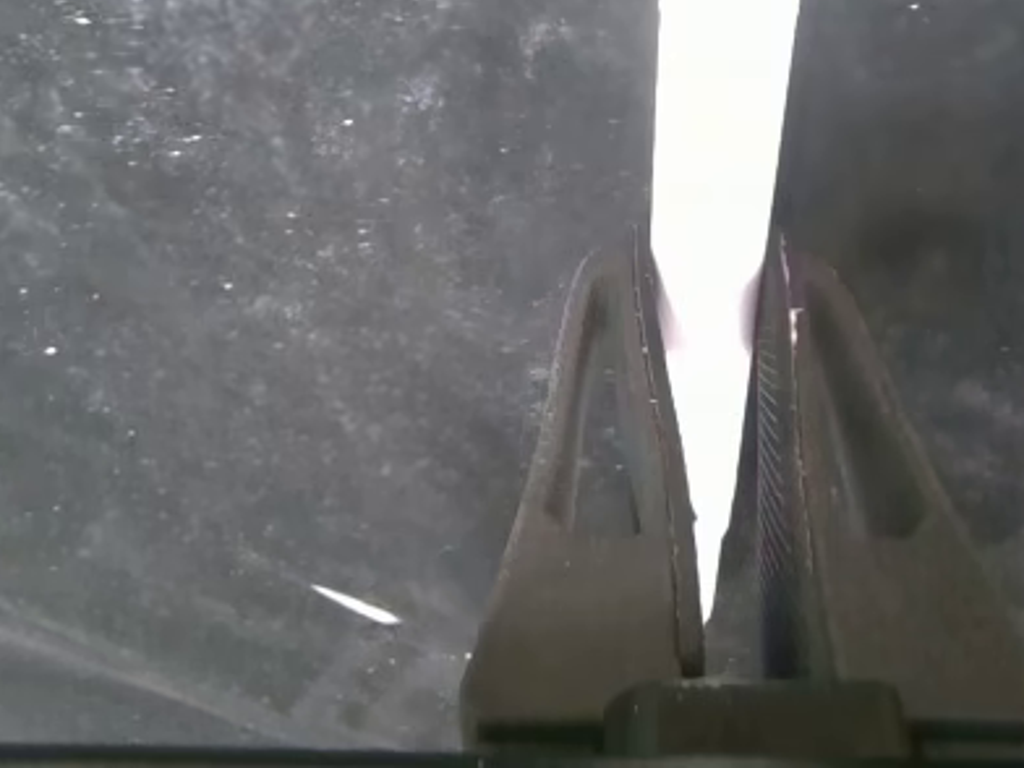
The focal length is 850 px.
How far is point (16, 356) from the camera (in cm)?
14.6
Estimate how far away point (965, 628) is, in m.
0.073
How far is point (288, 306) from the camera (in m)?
0.137
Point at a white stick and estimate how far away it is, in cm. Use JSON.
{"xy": [730, 40], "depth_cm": 10.7}
